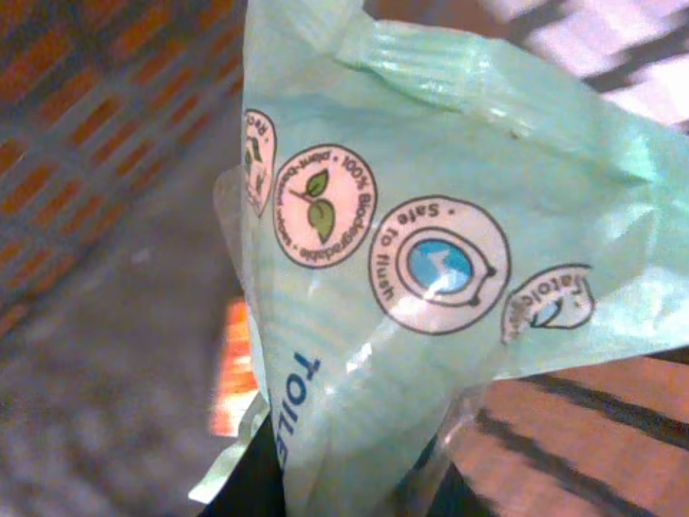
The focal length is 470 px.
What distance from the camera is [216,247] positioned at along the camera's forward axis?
10.06 inches

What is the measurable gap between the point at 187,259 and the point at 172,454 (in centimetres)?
10.9

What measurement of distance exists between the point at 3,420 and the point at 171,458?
0.290ft

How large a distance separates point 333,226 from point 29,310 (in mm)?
211

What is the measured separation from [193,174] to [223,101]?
4.2 cm

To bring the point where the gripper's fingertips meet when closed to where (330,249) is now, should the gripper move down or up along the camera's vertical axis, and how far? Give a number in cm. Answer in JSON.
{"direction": "up", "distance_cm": 3.6}

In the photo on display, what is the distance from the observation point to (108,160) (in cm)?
19.8

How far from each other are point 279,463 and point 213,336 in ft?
0.64

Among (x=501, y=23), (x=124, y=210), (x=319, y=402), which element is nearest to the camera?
(x=319, y=402)

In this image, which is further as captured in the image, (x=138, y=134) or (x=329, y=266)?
(x=138, y=134)

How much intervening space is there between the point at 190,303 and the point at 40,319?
74 millimetres

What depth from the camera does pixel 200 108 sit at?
225 millimetres

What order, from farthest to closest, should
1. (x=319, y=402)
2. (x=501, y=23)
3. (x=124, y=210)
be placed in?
1. (x=124, y=210)
2. (x=501, y=23)
3. (x=319, y=402)

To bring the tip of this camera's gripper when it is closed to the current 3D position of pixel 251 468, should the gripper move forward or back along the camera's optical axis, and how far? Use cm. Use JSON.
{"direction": "back", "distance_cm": 2.7}

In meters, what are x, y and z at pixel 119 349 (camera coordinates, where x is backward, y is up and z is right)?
(-0.252, -0.049, -0.121)

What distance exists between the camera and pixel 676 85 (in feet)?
0.54

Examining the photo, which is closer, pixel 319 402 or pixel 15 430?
pixel 319 402

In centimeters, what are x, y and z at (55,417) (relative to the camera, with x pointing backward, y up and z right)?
(-25.0, -8.5, -15.5)

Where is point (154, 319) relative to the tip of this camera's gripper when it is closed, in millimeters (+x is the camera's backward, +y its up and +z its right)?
(-158, 1, -103)

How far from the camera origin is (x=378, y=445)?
7.7 centimetres

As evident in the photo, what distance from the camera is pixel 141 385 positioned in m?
0.25

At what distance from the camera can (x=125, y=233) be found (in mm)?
246

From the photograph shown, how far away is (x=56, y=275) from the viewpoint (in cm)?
22.7

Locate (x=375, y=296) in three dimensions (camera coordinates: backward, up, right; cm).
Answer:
(-8.3, -0.7, 0.6)

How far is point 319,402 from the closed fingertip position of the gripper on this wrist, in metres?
0.02

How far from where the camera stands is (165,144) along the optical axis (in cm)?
22.3
